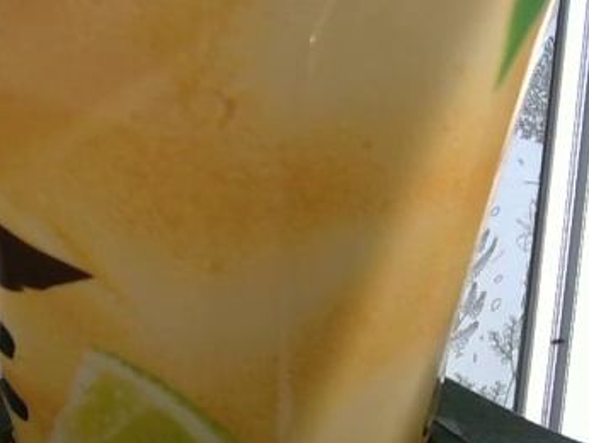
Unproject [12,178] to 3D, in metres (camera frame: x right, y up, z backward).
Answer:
(-0.025, 0.004, -0.058)

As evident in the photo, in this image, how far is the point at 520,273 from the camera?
14.05 inches

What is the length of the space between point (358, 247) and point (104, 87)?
0.089ft

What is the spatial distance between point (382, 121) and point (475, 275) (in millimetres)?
314

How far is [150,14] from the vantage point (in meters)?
0.05

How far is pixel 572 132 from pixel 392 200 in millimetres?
327

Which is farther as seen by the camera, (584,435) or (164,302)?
(584,435)

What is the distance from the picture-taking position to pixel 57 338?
0.215 ft

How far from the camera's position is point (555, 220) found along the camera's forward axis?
1.171 feet

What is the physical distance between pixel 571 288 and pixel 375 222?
324 mm

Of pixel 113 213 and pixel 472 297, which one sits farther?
pixel 472 297

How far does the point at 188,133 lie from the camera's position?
0.06 m

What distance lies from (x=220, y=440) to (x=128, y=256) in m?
0.02

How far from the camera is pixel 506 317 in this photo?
357 millimetres

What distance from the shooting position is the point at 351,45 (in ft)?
0.18

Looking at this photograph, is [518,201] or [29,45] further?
[518,201]

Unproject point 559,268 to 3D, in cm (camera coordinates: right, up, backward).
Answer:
(13.5, -2.4, -35.6)

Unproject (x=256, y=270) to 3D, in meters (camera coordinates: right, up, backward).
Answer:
(-0.004, -0.004, -0.061)

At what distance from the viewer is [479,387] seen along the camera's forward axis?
0.36 metres

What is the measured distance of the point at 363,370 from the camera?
7.1 centimetres
